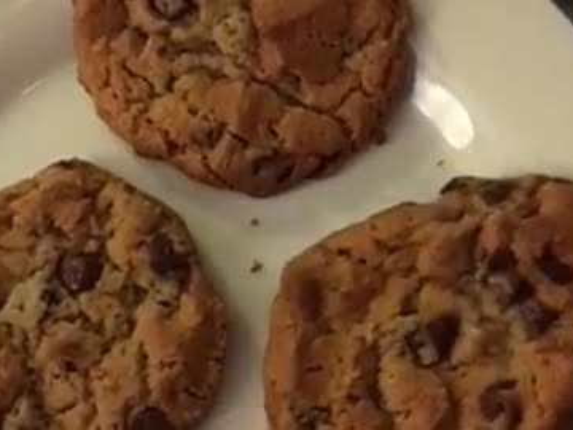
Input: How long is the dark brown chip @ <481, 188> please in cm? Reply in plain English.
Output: Looks like 1.4 centimetres.
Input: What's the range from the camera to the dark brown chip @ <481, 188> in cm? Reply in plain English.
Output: Depth: 55.6 centimetres.
